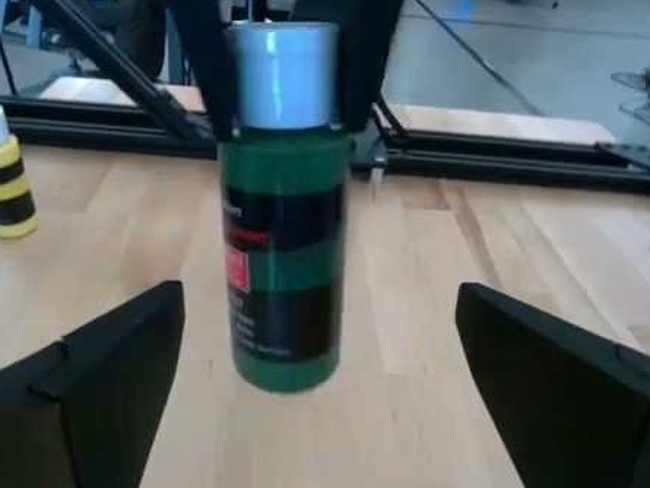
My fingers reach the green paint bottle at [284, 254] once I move 0.01 metres left, 0.01 metres up and 0.01 metres forward.
